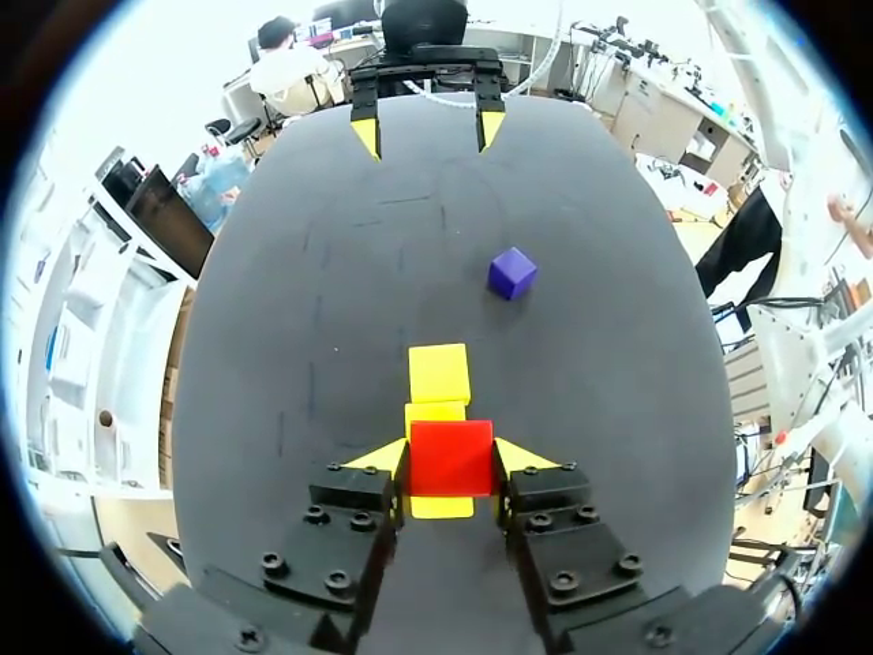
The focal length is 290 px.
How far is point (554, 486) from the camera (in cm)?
7.1
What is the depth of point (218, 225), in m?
1.332
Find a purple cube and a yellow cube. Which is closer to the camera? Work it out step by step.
Purple cube: at (510, 272), depth ≈ 24.2 cm
Yellow cube: at (438, 367), depth ≈ 14.9 cm
Comparison: 14.9 < 24.2
Closer: yellow cube
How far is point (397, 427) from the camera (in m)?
0.225
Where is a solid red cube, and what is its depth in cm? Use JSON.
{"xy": [450, 450], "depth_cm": 10.6}
